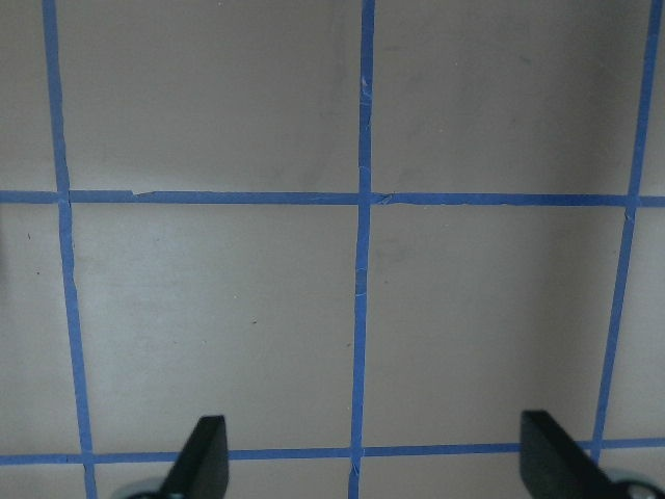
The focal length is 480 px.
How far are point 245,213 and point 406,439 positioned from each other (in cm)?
26.3

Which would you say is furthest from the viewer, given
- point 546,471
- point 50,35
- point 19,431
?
point 19,431

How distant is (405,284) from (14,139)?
34.4cm

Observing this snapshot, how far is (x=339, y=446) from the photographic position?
0.46 meters

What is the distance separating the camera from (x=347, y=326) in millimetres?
437

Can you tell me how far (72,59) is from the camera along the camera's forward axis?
0.38m

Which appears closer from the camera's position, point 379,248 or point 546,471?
point 546,471

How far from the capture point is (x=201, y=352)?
43.2 centimetres

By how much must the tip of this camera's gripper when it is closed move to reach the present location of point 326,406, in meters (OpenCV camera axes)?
(-0.019, 0.089, 0.292)

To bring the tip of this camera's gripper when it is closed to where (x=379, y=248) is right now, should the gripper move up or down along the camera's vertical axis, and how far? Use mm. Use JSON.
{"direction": "up", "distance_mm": 58}

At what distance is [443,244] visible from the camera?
42.8cm

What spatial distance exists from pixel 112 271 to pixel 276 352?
0.16 m

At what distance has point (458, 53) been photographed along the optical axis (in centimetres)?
39.5

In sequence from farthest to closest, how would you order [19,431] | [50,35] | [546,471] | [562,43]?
[19,431] → [562,43] → [50,35] → [546,471]

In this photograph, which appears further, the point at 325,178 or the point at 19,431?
the point at 19,431

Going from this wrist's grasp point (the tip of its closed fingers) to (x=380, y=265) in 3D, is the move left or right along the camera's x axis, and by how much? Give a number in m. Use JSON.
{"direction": "right", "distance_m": 0.029}

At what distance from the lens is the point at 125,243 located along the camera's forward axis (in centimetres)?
40.8

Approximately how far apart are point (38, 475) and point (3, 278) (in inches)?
7.49

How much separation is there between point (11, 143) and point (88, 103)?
0.07 m

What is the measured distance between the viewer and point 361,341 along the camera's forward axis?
1.446 ft

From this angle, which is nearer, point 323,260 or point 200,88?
point 200,88

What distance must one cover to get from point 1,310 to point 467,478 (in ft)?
1.50

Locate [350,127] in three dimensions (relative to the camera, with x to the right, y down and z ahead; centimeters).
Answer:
(1.3, -10.1, 40.1)

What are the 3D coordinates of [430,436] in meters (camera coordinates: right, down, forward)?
(0.092, 0.180, 0.466)

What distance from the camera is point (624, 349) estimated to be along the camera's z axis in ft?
1.51

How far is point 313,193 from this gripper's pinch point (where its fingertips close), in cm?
27.3

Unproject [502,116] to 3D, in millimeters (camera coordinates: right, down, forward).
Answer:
(142, -112, 408)
